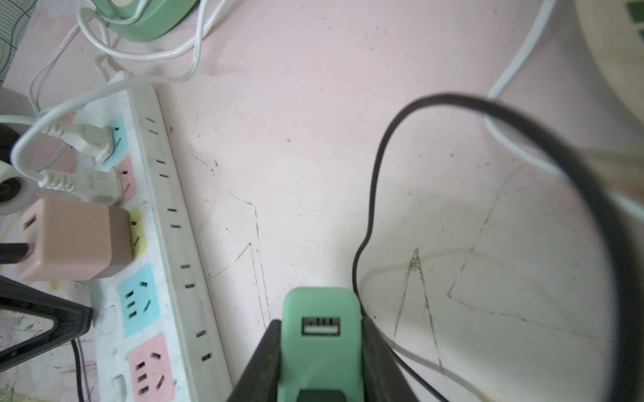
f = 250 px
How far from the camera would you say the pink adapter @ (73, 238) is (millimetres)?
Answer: 140 millimetres
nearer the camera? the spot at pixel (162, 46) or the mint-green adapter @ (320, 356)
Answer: the mint-green adapter @ (320, 356)
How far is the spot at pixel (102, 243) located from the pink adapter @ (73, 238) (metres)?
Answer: 0.014 metres
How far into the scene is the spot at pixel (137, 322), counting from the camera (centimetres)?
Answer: 15.6 centimetres
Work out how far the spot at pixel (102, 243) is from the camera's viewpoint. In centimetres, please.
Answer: 15.1 centimetres
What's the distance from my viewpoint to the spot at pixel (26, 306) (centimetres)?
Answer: 15.1 centimetres
